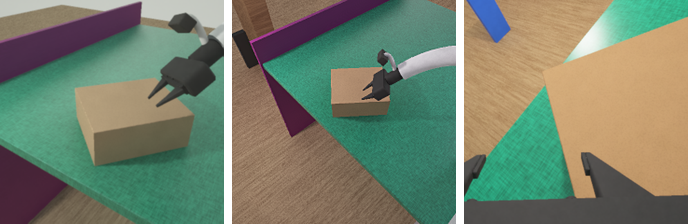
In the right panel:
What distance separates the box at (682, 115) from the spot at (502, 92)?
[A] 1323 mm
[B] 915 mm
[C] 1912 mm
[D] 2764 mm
[A] 1323 mm

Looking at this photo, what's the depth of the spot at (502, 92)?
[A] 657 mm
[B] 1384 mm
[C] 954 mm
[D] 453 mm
[B] 1384 mm

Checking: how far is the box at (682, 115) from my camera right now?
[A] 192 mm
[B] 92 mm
[A] 192 mm

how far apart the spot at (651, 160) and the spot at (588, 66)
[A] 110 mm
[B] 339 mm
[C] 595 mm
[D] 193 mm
[A] 110 mm

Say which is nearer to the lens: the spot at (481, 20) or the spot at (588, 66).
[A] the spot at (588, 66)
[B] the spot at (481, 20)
[A] the spot at (588, 66)

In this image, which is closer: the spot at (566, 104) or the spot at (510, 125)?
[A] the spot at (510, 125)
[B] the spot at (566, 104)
[B] the spot at (566, 104)

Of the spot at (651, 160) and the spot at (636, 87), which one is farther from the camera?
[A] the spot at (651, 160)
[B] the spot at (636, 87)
[B] the spot at (636, 87)

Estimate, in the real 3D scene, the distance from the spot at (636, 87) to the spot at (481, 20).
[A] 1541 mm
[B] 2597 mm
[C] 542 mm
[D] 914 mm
[A] 1541 mm

